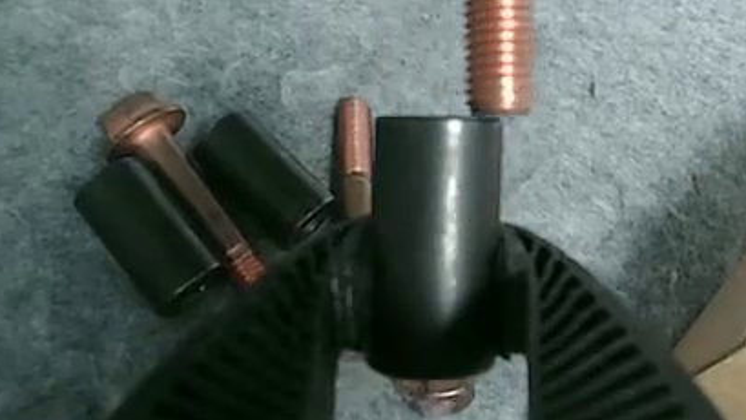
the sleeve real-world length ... 3.6 cm
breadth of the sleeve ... 1.8 cm
